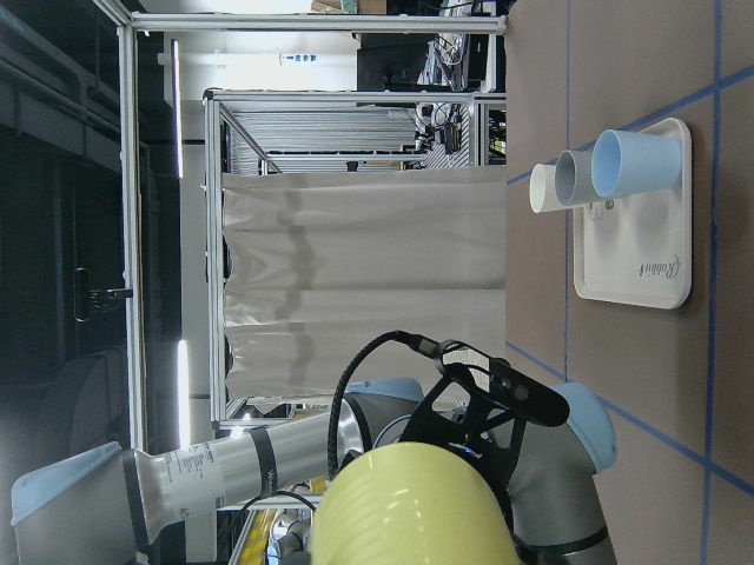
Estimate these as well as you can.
Prompt: Quick one: depth of the blue cup seen at (632,161)?
Options: 41.7 cm | 58.9 cm | 83.3 cm
Response: 58.9 cm

Prompt: To pick up the blue cup seen at (632,161), how wide is it across?
Options: 6.4 cm | 59.9 cm | 28.5 cm | 13.5 cm
Response: 6.4 cm

